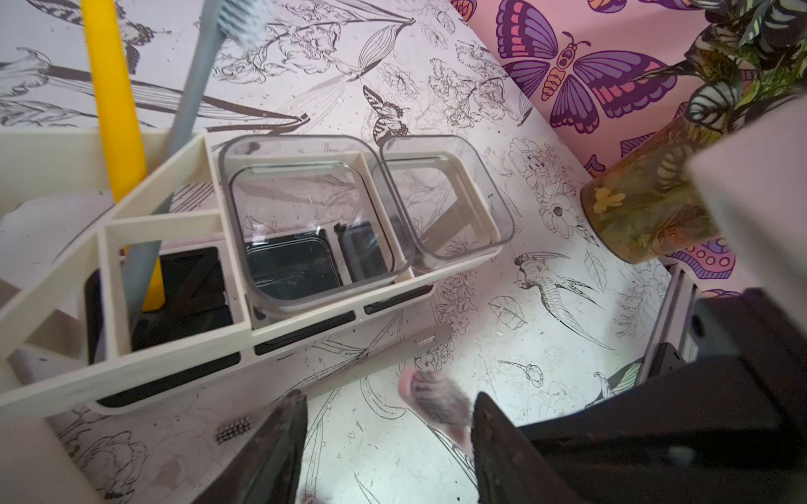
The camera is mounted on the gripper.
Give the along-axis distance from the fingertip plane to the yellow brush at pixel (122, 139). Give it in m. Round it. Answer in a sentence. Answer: The forward offset of the yellow brush at pixel (122, 139) from the gripper's fingertips along the gripper's pointing direction is 0.04 m.
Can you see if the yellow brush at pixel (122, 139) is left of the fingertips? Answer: yes
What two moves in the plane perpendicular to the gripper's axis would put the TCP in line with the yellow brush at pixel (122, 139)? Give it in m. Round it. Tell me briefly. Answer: It's 0.09 m to the left and 0.08 m up.
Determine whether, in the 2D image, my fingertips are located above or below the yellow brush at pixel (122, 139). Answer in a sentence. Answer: In the 2D image, the fingertips are below the yellow brush at pixel (122, 139).
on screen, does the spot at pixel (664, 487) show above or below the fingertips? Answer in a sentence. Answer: The spot at pixel (664, 487) appears below the fingertips in the photo.
